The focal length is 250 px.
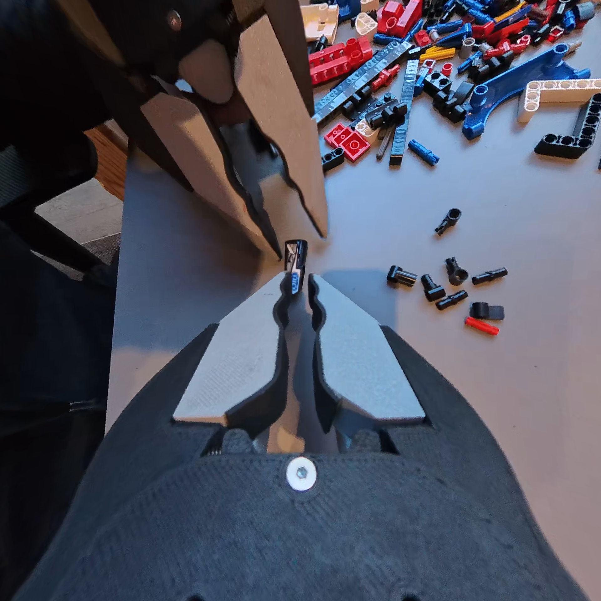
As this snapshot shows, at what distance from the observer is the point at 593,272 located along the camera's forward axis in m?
0.13

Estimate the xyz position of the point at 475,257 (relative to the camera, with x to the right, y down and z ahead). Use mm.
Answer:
(102, -25, 146)

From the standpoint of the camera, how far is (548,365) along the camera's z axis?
0.12m

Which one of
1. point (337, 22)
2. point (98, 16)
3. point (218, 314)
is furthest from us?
point (337, 22)

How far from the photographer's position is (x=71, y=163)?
26.6 centimetres

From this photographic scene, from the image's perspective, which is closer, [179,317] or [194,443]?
[194,443]

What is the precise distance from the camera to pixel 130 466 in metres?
0.05

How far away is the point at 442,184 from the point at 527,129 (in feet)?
0.20

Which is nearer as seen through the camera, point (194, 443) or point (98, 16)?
point (194, 443)

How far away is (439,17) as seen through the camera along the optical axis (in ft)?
0.64

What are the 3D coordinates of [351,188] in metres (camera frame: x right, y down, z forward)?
(0.036, -0.078, 0.177)

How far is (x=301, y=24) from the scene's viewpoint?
107 mm

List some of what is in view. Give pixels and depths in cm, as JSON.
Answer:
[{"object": "red pin", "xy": [481, 326], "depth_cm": 13.3}]

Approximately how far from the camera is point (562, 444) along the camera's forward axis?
0.382 feet

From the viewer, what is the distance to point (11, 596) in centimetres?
15.9

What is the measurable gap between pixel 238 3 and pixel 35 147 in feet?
0.95

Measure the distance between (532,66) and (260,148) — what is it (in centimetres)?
18.3

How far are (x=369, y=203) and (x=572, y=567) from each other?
7.91 inches
